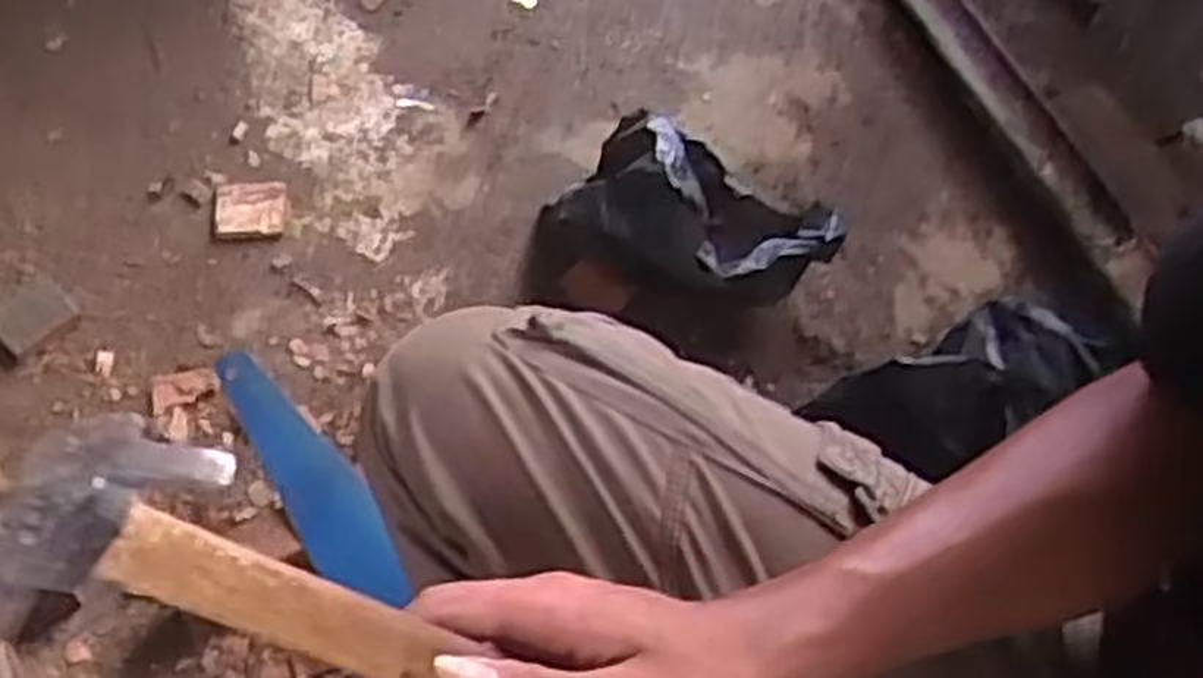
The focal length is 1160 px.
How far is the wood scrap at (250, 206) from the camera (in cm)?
101.8
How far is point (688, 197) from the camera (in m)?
0.94
